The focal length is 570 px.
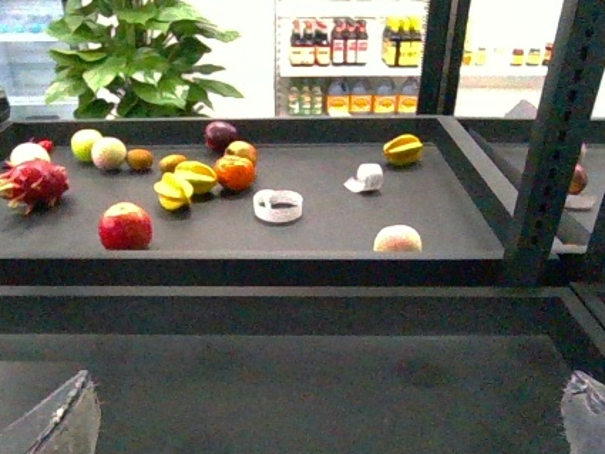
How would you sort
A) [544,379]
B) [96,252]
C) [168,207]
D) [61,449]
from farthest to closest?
[168,207] > [96,252] > [544,379] > [61,449]

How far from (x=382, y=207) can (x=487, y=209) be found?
7.87 inches

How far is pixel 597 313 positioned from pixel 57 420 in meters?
0.806

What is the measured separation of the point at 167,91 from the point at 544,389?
5.736ft

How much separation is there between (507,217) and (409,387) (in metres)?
0.431

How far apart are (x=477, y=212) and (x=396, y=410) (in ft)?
1.875

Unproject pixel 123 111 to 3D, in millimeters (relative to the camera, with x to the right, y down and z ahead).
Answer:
(-687, -441, 2158)

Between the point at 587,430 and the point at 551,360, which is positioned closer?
the point at 587,430

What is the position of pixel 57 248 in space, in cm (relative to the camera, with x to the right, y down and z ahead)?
(-44.1, 3.8, 99.6)

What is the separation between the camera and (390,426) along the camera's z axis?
0.658m

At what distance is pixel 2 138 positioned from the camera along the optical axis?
1346 mm

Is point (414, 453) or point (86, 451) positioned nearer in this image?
point (86, 451)

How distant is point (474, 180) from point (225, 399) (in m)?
0.736

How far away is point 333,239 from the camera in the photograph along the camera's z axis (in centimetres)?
103.9

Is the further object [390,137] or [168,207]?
[390,137]

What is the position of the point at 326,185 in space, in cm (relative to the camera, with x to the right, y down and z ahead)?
(5.1, -8.9, 125.2)

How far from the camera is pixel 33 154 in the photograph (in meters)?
1.222

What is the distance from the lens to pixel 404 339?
2.613 ft

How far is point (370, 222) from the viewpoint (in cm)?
110.2

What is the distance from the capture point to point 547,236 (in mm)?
793

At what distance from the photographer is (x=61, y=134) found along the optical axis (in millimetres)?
1433

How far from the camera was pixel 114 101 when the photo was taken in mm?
2214

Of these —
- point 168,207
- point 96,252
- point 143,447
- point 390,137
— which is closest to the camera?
point 143,447
